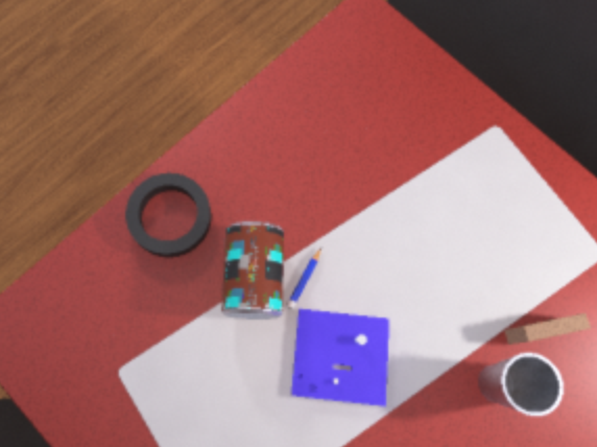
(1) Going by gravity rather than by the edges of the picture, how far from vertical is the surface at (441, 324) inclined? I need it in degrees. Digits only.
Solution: 90
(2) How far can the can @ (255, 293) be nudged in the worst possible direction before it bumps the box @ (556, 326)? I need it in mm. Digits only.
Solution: 286
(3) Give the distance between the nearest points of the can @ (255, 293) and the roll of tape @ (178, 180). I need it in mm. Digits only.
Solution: 28
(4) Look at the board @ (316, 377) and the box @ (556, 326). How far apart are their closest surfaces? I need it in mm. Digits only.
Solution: 149
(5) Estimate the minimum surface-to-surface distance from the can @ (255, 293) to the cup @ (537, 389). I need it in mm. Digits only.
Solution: 252
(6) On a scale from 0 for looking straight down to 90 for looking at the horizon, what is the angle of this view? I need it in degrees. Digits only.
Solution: 17
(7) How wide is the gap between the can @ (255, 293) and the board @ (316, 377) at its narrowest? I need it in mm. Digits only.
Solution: 27
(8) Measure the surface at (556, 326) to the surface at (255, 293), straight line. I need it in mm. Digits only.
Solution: 360
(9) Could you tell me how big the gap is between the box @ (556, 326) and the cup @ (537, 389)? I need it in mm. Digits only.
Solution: 24
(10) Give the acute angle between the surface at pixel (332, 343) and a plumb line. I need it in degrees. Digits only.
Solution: 90
